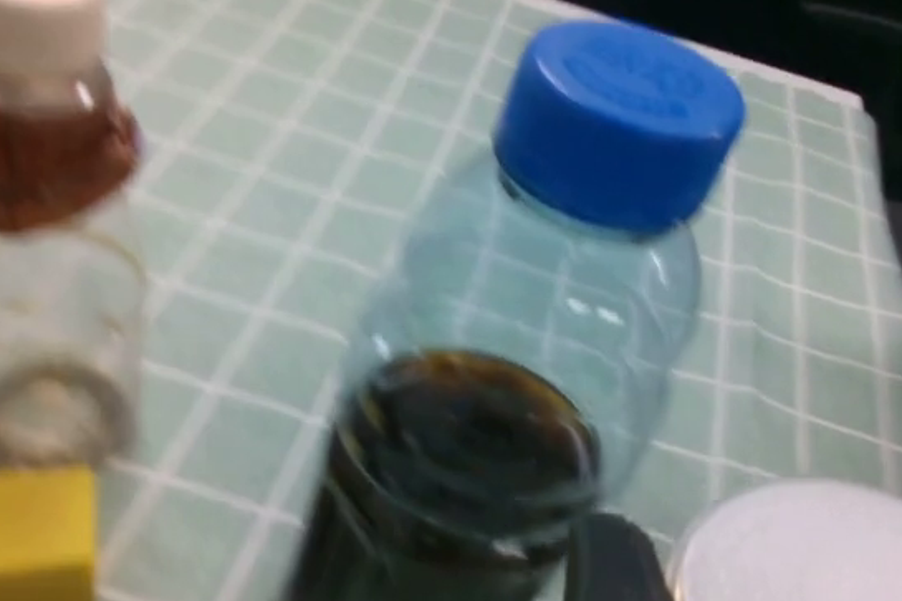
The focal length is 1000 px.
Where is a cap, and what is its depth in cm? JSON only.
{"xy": [621, 123], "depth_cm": 15.4}
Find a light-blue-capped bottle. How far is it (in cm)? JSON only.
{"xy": [525, 326], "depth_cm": 18.6}
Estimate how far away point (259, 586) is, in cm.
31.7
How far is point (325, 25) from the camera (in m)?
0.593
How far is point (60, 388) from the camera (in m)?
0.304
